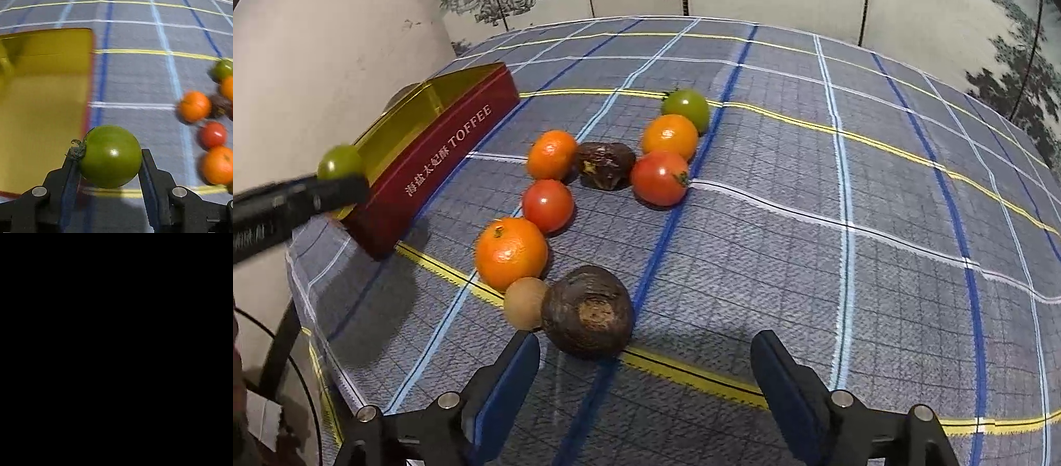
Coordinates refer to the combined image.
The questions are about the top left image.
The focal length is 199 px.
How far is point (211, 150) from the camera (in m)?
0.180
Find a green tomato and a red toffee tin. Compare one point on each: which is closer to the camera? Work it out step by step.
Green tomato: at (111, 161), depth ≈ 9.7 cm
Red toffee tin: at (9, 115), depth ≈ 24.0 cm
Comparison: 9.7 < 24.0
Closer: green tomato
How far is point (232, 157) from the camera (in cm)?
16.7
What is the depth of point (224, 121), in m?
0.228
